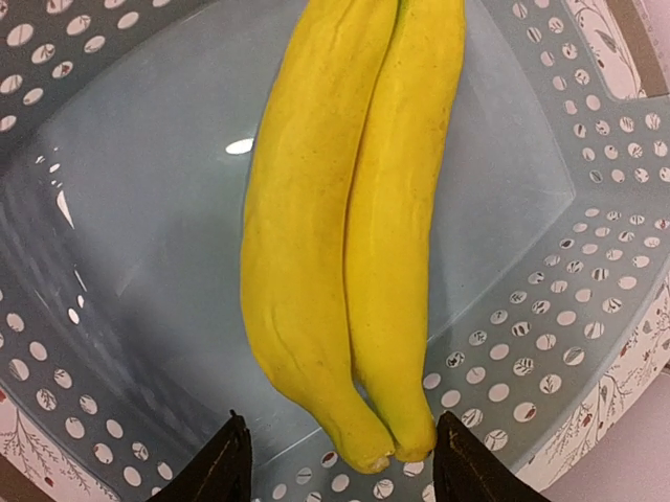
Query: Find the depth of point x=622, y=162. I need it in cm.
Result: The depth is 14.6 cm.
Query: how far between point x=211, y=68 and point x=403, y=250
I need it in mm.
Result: Close to 105 mm.
